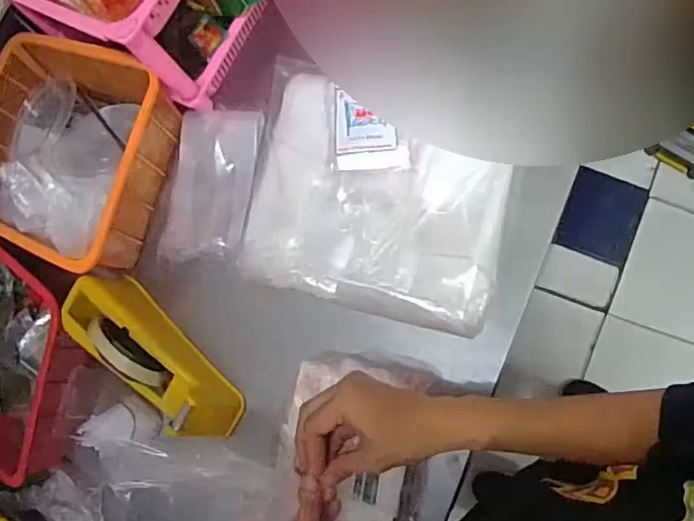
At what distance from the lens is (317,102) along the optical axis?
620 mm

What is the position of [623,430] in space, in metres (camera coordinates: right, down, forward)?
(0.173, 0.117, 0.375)

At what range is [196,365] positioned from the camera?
60.7 cm

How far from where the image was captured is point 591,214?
4.634ft

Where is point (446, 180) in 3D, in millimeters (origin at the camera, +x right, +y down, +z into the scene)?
(95, -76, 585)

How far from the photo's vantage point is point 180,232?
0.67 meters

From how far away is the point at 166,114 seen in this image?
0.65 meters

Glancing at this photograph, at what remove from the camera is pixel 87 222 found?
60.5 centimetres

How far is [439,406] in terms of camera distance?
1.447ft

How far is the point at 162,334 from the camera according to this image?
1.992 feet

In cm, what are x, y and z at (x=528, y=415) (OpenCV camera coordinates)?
(12.0, 11.0, 41.7)

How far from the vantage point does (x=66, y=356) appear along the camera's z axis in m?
0.64
